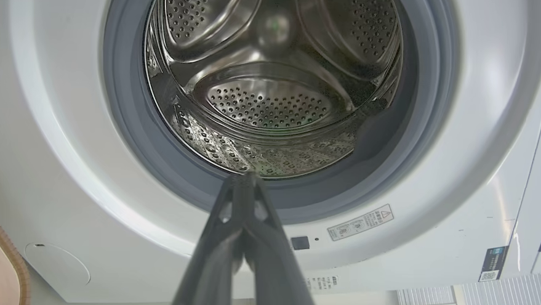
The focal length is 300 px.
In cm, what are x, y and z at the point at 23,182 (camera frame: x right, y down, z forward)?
(-31.9, 3.9, 36.5)

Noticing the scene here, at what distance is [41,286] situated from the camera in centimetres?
50.4

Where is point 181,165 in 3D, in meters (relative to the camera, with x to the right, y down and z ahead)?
(-0.116, 0.017, 0.389)

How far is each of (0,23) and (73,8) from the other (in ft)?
0.228

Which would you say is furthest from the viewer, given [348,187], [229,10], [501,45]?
[229,10]

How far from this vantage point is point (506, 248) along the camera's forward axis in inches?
14.94

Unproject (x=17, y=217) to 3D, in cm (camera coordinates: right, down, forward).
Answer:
(-36.3, 9.2, 40.1)

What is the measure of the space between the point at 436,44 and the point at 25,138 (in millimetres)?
438

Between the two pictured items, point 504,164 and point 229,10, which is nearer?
point 504,164

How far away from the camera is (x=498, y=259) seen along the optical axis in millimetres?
389

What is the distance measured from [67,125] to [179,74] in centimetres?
40.0

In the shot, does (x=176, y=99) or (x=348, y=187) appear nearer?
(x=348, y=187)

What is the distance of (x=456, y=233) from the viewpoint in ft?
1.203

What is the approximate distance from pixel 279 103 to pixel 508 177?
19.39 inches

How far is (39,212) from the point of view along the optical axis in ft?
1.284

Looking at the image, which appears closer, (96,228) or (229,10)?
(96,228)

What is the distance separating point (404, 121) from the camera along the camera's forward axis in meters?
0.325

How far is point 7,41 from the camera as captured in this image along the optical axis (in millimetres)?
272

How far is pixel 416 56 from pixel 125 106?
0.970ft

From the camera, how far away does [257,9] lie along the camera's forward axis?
2.044 ft

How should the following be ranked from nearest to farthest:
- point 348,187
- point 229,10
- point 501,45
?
point 501,45 < point 348,187 < point 229,10

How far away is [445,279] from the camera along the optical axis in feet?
1.347

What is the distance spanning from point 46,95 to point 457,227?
0.490 meters
